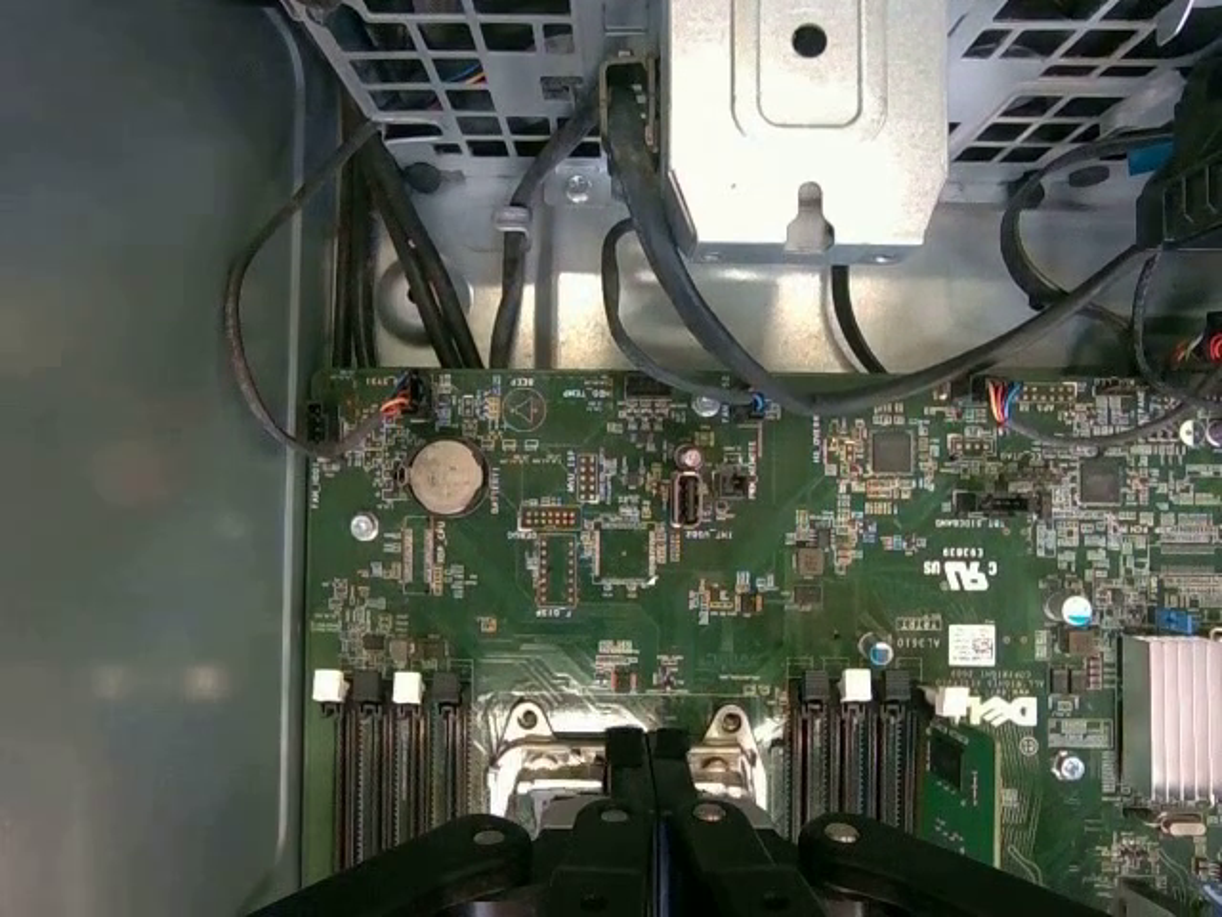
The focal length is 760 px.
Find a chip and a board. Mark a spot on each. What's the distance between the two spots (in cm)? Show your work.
Chip: at (888, 444), depth ≈ 20.9 cm
Board: at (659, 558), depth ≈ 20.9 cm
Offset across the image ≈ 7.1 cm
Depth offset = 20.9 - 20.9 = 0.0 cm
Total distance = sqrt(offset across the image^2 + depth offset^2) = sqrt(7.1^2 + 0.0^2) = 7.1 cm
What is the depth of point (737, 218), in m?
0.13
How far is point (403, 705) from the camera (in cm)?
19.8
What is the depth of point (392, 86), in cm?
18.0
